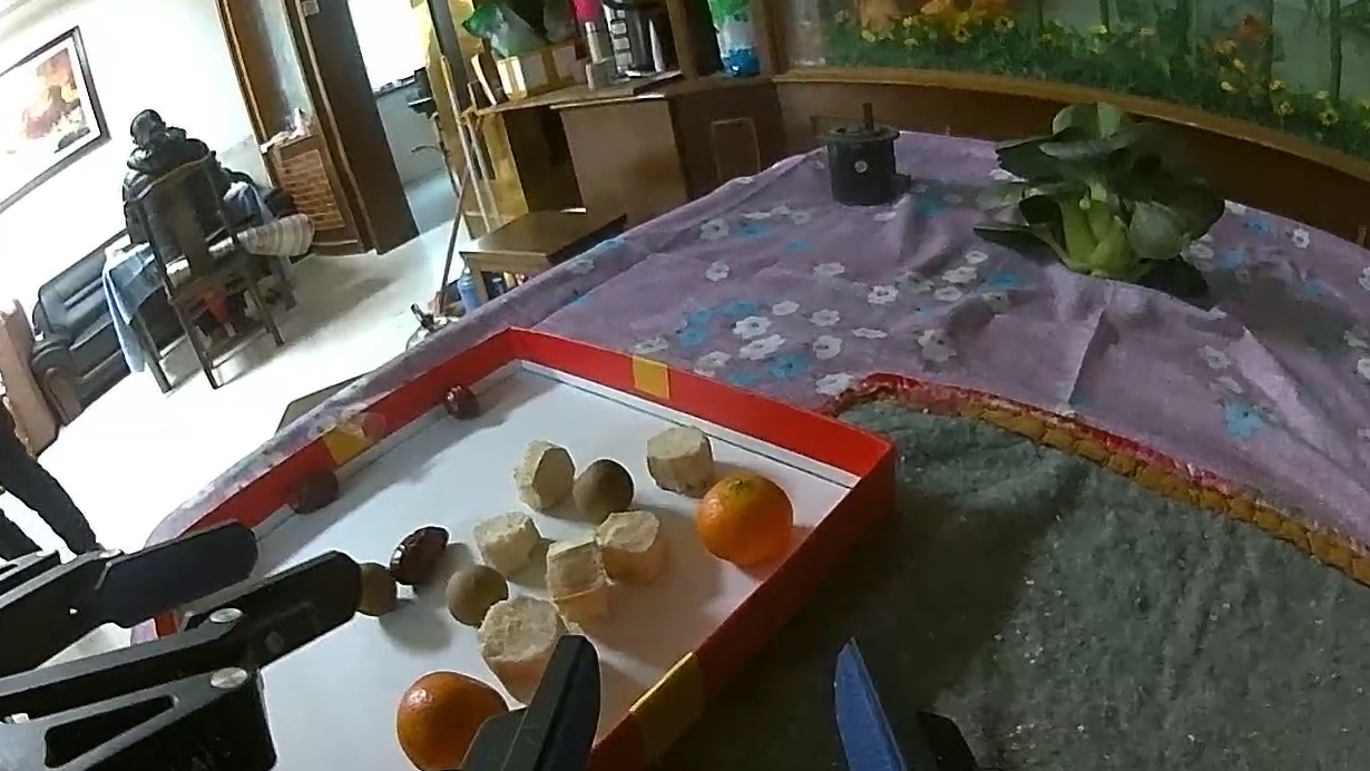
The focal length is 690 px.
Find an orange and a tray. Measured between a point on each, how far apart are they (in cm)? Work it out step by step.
Orange: pixel (746, 514), depth: about 23.3 cm
Tray: pixel (313, 714), depth: about 21.4 cm
Gap in the image plane: about 17.6 cm
Depth gap = 23.3 - 21.4 = 1.9 cm
Total distance = sqrt(gap in the image plane^2 + depth gap^2) = sqrt(17.6^2 + 1.9^2) = 17.7 cm
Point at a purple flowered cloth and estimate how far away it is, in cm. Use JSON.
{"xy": [1291, 388], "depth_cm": 26.9}
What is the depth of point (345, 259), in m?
3.490
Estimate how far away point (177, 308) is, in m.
2.278
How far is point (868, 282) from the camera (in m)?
0.428
